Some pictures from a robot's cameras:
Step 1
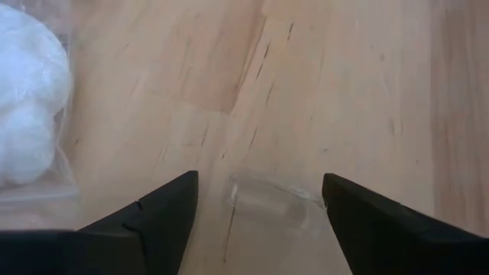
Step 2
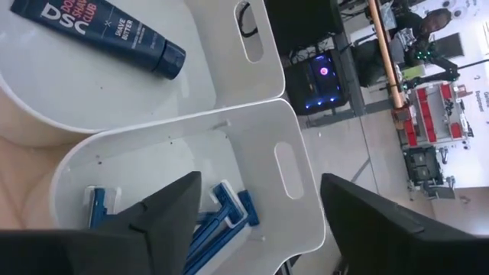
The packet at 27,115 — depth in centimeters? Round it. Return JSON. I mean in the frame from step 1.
{"answer_cm": 9}
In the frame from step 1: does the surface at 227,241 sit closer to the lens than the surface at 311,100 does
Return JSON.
{"answer": true}
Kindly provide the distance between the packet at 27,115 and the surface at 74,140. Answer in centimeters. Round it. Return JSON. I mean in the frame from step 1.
{"answer_cm": 2}
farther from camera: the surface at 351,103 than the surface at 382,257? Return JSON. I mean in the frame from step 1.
{"answer": true}
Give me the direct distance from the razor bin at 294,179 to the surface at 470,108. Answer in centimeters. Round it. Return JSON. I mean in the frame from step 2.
{"answer_cm": 562}
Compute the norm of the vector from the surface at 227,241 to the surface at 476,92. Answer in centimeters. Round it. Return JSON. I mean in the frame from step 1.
{"answer_cm": 17}
